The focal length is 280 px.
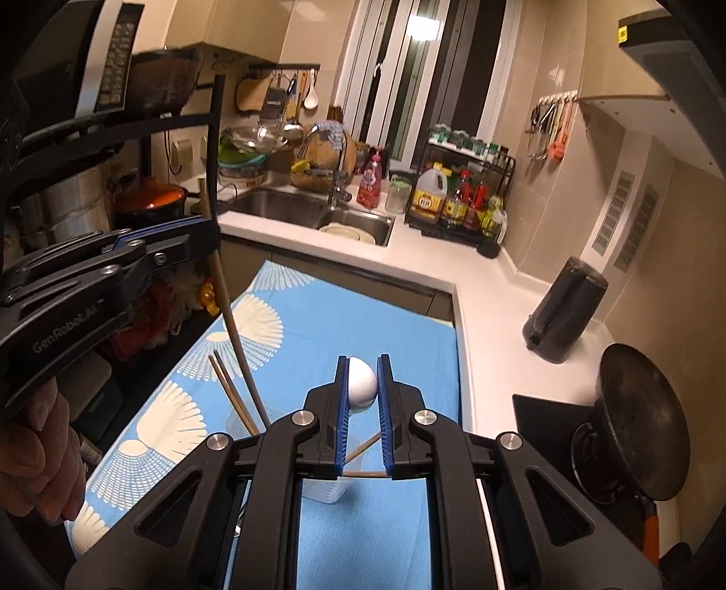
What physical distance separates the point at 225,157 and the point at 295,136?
33.7 centimetres

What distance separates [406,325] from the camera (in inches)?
25.89

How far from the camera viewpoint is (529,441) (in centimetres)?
39.0

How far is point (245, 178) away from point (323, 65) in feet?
2.183

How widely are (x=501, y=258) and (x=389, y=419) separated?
1.080 meters

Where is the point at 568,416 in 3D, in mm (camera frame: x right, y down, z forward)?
(445, 256, 439)

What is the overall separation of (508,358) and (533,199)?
0.595m

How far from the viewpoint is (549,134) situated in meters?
0.675

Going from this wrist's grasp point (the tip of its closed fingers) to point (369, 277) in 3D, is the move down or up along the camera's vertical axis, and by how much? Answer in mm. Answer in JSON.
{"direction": "up", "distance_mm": 98}

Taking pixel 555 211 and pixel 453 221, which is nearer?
pixel 555 211

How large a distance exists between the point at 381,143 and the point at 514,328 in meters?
1.057

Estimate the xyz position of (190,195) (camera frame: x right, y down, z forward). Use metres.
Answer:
(-0.574, -0.341, 0.755)

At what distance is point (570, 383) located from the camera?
532mm

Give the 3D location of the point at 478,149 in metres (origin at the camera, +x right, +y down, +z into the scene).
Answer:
(0.473, -0.606, 0.958)

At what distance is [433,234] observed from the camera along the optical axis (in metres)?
1.090

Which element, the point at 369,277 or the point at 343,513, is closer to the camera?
the point at 343,513

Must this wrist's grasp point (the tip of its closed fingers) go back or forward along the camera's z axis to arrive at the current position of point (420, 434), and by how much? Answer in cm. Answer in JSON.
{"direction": "back", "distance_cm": 5.6}

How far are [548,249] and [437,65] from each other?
3.226ft

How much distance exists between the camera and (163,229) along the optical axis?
0.331ft

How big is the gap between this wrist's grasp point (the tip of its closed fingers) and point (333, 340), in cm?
46.2

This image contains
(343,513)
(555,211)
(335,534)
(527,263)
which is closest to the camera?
(335,534)

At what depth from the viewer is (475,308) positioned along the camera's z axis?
2.352 ft

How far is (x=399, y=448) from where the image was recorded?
0.070m

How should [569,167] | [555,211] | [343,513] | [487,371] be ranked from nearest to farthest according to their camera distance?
[343,513]
[487,371]
[569,167]
[555,211]

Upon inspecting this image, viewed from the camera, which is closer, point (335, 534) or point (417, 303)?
point (335, 534)

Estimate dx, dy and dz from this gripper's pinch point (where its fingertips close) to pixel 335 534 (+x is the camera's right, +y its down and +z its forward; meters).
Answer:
(-0.039, 0.291, 0.151)

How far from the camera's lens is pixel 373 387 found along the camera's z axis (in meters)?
0.114
